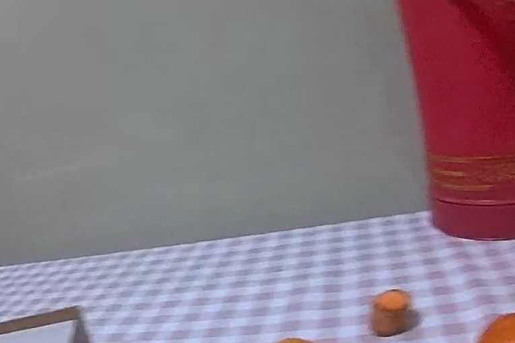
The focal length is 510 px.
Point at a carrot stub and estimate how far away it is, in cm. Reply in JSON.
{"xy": [390, 313], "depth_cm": 31.0}
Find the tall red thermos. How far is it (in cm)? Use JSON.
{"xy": [481, 73], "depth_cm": 36.9}
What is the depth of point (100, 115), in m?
0.66
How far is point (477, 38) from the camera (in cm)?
35.7
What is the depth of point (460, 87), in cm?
38.8
